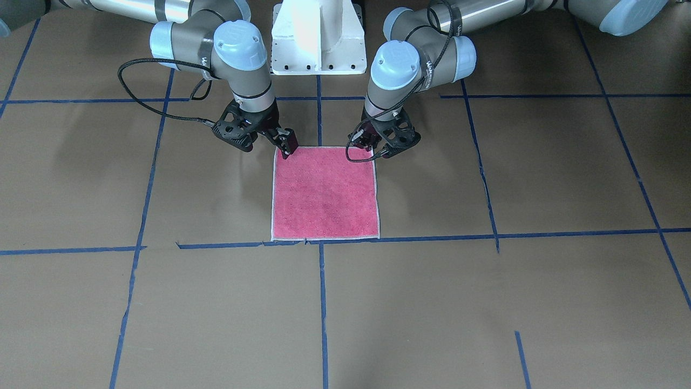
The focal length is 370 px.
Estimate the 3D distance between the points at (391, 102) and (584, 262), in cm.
57.9
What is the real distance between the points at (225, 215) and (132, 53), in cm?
56.7
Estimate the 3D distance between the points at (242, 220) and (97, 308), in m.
0.329
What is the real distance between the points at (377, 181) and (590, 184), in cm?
53.1
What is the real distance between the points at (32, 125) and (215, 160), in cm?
46.6
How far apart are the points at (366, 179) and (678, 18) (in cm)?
117.5
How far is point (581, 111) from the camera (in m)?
1.017
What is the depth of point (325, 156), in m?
0.917
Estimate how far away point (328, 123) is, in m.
0.963
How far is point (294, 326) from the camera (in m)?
0.755
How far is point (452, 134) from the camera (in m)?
0.966
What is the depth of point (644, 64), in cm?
111.1
